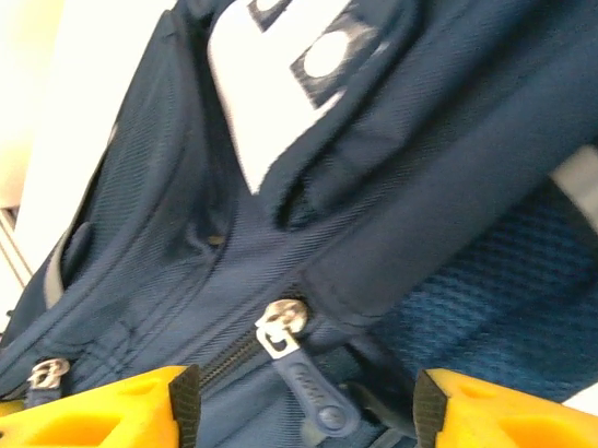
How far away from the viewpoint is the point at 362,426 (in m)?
0.12

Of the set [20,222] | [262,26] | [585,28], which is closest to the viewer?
[585,28]

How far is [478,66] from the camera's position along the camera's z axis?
0.10 metres

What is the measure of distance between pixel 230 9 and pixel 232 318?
0.436 feet

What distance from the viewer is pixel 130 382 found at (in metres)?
0.08

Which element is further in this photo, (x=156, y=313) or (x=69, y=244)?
(x=69, y=244)

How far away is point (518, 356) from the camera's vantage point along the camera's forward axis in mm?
100

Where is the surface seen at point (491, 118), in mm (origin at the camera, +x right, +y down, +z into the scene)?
(44, -24, 97)

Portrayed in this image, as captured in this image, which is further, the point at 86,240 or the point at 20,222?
the point at 20,222

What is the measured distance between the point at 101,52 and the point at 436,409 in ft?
1.67

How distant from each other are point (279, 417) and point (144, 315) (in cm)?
5.5

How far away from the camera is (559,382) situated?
0.10m

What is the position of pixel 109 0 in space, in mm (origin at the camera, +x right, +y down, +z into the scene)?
(-203, -240, 461)

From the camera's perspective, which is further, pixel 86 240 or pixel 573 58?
pixel 86 240

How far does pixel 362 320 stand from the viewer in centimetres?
11.3

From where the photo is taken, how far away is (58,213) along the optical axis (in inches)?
20.84

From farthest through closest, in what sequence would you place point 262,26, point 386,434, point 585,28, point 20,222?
point 20,222 → point 262,26 → point 386,434 → point 585,28

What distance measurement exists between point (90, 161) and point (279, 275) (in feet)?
1.42

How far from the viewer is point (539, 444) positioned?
0.232ft

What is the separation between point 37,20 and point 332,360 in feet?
2.19

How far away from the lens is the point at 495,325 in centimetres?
10.4

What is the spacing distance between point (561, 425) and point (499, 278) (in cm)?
4.3

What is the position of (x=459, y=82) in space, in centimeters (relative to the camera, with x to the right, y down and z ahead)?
(3.8, -3.4, 10.2)
